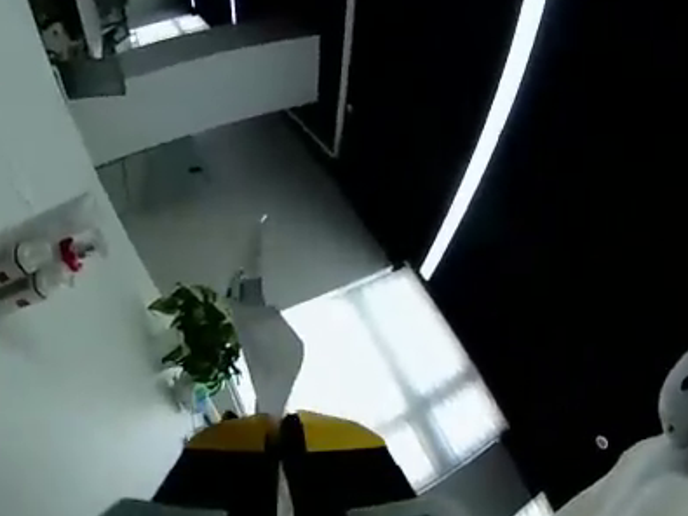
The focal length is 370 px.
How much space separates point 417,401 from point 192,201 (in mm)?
2623

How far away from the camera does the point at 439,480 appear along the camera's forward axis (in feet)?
7.51

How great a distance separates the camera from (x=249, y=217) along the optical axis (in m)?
3.22

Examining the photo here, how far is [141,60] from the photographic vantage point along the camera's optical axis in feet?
7.61

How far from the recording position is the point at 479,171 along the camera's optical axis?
76.56 inches

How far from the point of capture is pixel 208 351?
112.7 centimetres

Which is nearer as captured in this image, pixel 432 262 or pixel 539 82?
pixel 539 82

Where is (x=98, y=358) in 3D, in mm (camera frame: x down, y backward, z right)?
(208, -593, -479)

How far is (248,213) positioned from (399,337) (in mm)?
1717

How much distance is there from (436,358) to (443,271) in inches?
30.17

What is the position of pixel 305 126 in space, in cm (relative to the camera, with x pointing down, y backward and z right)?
(-146.5, -390.7, -39.7)

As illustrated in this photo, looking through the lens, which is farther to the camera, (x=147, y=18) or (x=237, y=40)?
(x=147, y=18)

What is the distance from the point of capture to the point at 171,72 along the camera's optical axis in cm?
233.9

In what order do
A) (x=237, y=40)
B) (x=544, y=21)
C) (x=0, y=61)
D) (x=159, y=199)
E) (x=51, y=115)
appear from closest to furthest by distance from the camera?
(x=0, y=61) → (x=51, y=115) → (x=544, y=21) → (x=237, y=40) → (x=159, y=199)

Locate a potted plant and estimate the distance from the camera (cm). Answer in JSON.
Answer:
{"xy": [202, 337], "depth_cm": 112.6}

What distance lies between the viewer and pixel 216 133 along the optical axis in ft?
12.24

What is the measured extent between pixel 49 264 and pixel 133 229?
10.016ft

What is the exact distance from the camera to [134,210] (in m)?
3.01
